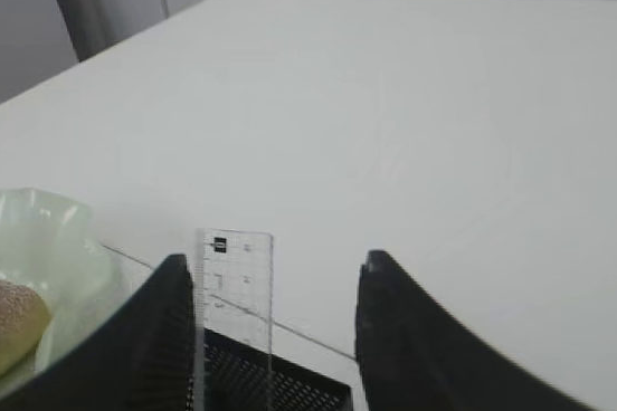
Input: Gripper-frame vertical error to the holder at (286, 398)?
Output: 0.074 m down
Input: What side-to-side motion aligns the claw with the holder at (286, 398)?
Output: 0.005 m to the right
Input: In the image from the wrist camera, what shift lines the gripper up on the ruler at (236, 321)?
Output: 0.011 m to the left, then 0.052 m down
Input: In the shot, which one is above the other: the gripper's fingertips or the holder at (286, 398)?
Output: the gripper's fingertips
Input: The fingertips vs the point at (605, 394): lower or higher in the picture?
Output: higher
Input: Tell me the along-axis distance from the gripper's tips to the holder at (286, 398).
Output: 0.031 m
